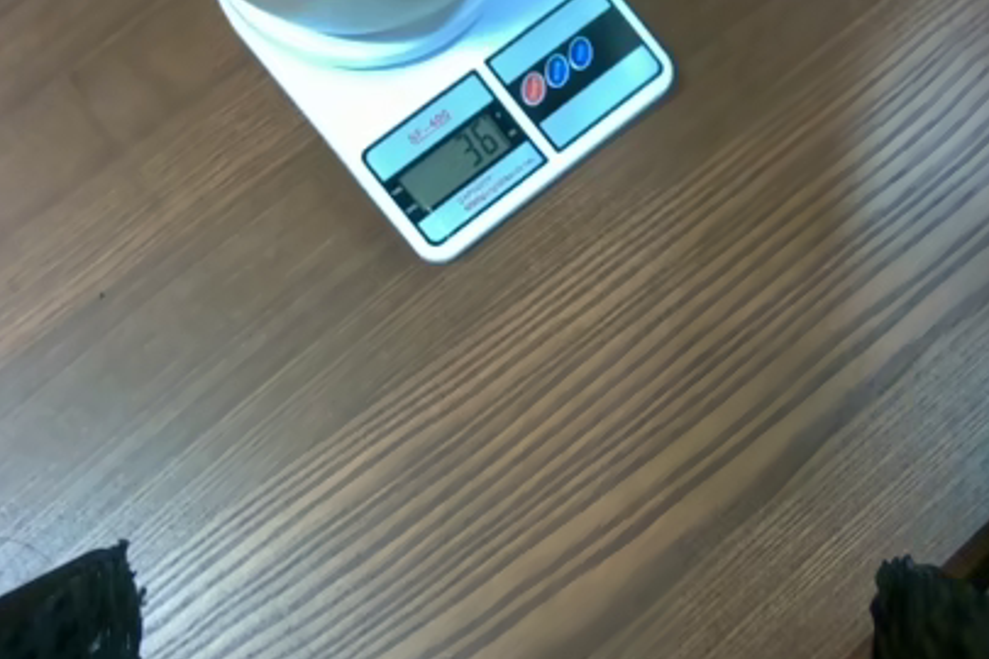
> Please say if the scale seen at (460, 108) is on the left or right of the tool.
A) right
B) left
B
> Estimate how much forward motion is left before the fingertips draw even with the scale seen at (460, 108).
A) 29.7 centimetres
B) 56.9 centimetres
A
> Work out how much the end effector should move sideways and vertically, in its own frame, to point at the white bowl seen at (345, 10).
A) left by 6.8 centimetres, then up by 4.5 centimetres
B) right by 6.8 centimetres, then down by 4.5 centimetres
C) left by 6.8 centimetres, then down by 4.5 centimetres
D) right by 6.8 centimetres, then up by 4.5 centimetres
A
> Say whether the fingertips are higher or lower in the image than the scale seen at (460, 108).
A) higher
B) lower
B
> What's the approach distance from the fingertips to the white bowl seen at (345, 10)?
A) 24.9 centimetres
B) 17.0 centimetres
A
